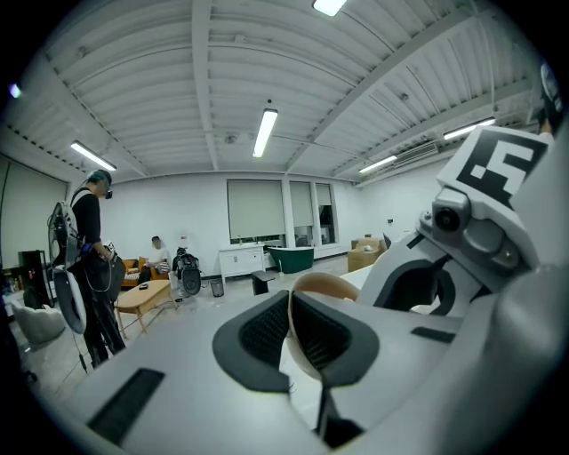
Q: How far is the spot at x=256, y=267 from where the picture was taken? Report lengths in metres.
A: 2.96 metres
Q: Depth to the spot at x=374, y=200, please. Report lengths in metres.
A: 4.44 metres
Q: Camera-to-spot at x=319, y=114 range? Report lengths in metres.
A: 1.81 metres
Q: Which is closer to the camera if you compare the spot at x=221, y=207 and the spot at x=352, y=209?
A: the spot at x=221, y=207
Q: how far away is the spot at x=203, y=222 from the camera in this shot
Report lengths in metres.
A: 3.06 metres
